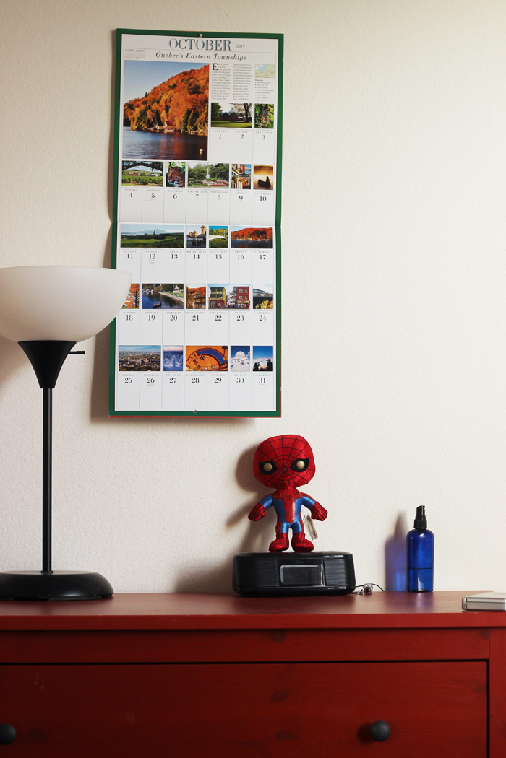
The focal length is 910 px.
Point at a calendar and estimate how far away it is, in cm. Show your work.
Location: (197, 224)
Edges: (197, 32), (197, 414)
Size in pixels = 414 - 32 = 382 px
True size ≈ 61.2 cm
Distance from the camera = focal length · true size / size in pixels = 910 · 61.2 / 382 = 145.8 cm
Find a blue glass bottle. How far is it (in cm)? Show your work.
Location: (420, 555)
Edges: (420, 505), (420, 591)
Size in pixels = 591 - 505 = 86 px
True size ≈ 13.2 cm
Distance from the camera = focal length · true size / size in pixels = 910 · 13.2 / 86 = 139.7 cm
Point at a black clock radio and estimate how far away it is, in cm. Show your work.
Location: (293, 574)
Edges: (232, 574), (353, 573)
Size in pixels = √((353 - 232)² + (574 - 573)²) = 121 px
True size ≈ 17.5 cm
Distance from the camera = focal length · true size / size in pixels = 910 · 17.5 / 121 = 131.6 cm
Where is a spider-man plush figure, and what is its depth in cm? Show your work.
Location: (286, 478)
Edges: (281, 436), (296, 551)
Size in pixels = √((296 - 281)² + (551 - 436)²) = 116 px
True size ≈ 18.0 cm
Distance from the camera = focal length · true size / size in pixels = 910 · 18.0 / 116 = 141.2 cm
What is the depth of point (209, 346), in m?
1.449
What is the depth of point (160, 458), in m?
1.439
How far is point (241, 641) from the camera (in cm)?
117.4
